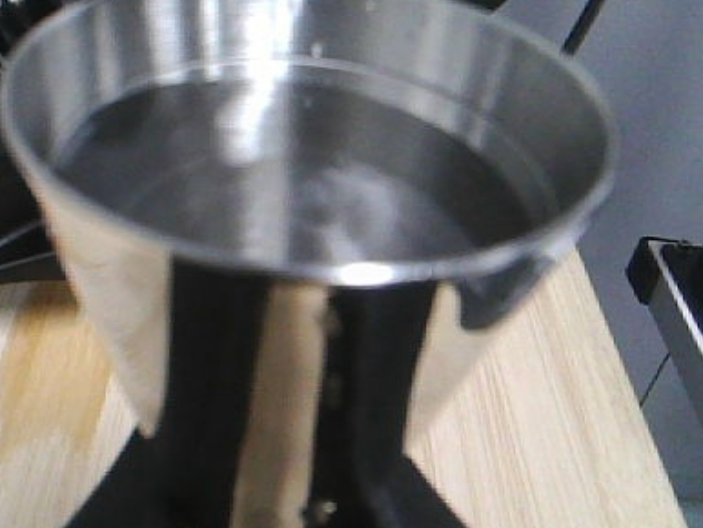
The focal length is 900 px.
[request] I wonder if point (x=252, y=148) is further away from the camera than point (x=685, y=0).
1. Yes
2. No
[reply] 2. No
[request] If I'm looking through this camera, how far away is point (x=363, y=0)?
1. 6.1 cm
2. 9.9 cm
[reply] 2. 9.9 cm
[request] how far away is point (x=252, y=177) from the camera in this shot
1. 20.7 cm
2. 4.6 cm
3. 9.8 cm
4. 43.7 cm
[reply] 3. 9.8 cm
